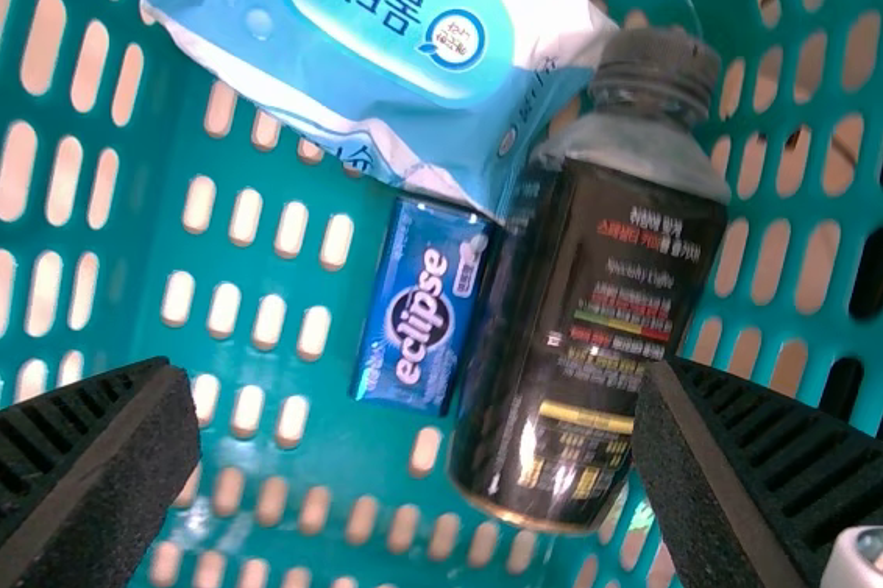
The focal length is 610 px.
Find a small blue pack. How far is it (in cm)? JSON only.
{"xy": [423, 312], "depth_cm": 22.1}
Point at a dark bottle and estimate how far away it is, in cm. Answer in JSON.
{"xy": [592, 331], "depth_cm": 18.6}
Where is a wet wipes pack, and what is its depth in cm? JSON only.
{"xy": [412, 27], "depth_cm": 19.1}
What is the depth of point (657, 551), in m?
0.197
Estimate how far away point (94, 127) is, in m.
0.183
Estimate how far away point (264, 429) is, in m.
0.245
